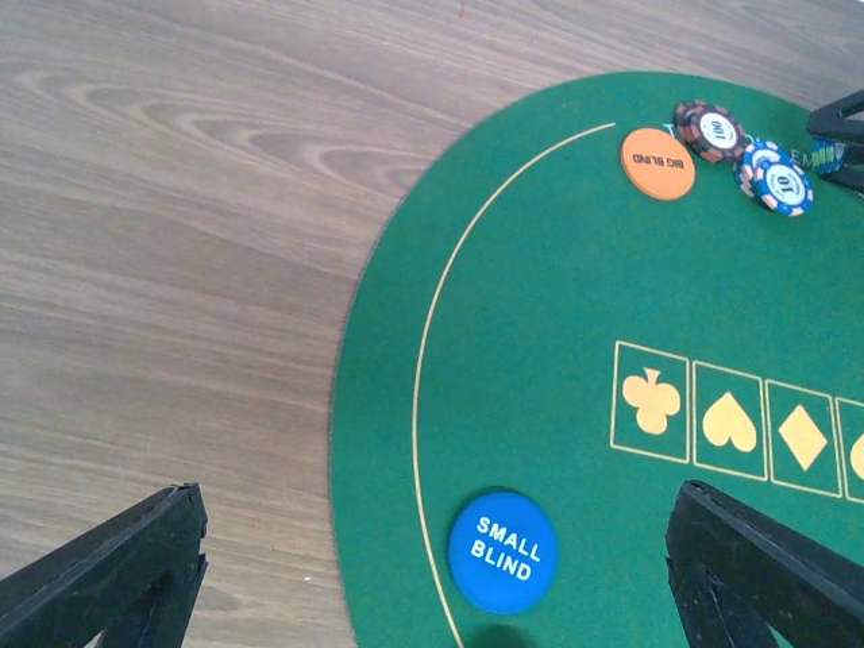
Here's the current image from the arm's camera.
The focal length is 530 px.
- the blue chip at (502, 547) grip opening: 0.048 m
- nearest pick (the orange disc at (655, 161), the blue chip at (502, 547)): the blue chip
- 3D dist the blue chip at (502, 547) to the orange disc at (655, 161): 0.239 m
